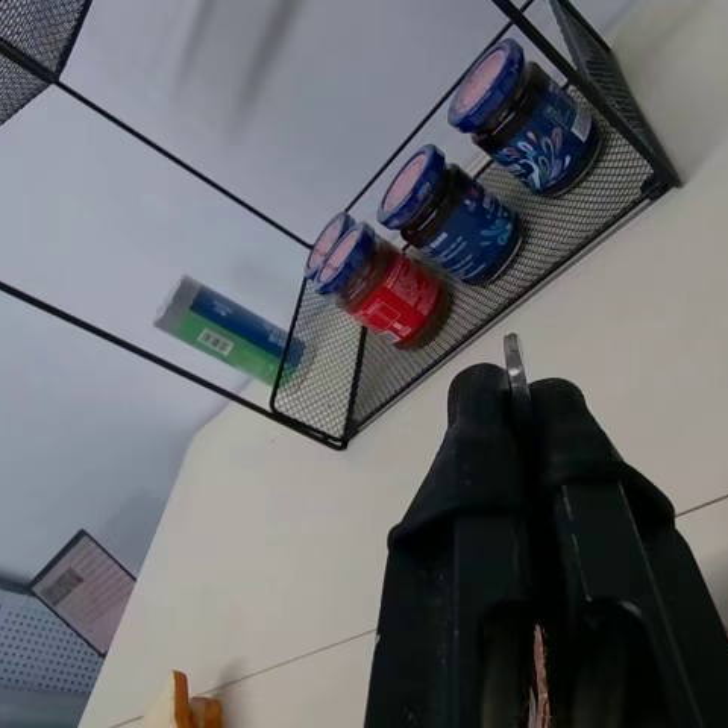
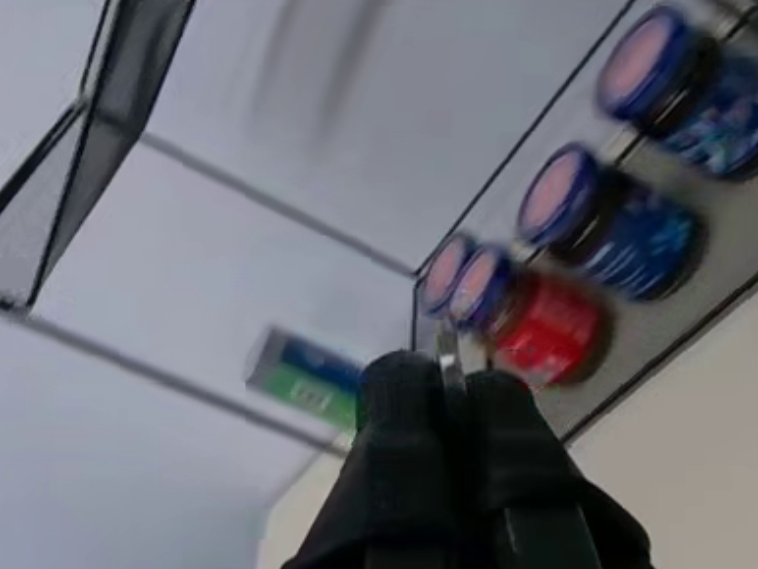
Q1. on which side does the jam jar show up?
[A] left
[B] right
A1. B

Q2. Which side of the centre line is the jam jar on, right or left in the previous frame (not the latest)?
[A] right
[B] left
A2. A

